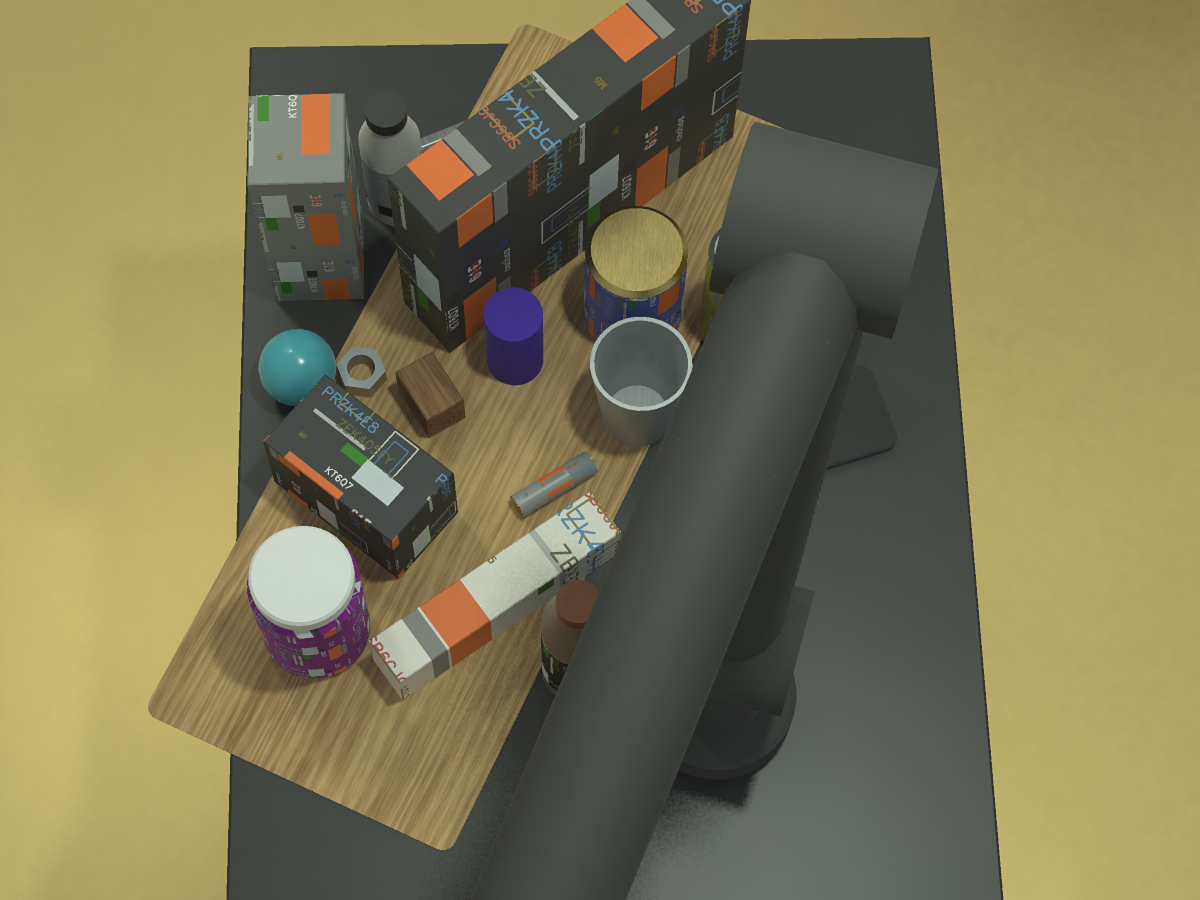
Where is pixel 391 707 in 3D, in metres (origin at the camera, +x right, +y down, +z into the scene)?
(-0.148, 0.183, 1.798)

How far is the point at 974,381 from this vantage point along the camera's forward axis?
275.3 cm

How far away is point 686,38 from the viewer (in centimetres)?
177.1

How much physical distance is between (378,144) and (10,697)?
1012 mm

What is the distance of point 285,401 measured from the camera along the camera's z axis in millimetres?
1852

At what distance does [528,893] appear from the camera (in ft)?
3.661

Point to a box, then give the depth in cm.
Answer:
(564, 156), 176.3 cm

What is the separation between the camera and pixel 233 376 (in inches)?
107.91

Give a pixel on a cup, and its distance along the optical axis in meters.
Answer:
[639, 378], 1.879 meters

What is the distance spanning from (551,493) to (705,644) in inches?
27.38

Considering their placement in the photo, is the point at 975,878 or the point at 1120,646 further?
the point at 1120,646

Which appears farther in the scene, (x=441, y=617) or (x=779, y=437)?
(x=441, y=617)

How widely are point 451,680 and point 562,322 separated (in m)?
0.291

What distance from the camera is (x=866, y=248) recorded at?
3.903 feet

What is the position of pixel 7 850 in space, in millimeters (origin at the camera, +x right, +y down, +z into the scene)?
(-596, 403, 2547)

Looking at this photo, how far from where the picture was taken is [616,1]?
292.1 centimetres

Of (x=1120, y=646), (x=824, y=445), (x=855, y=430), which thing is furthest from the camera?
(x=1120, y=646)

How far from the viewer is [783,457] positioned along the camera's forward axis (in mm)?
1181

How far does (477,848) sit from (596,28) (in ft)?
1.899
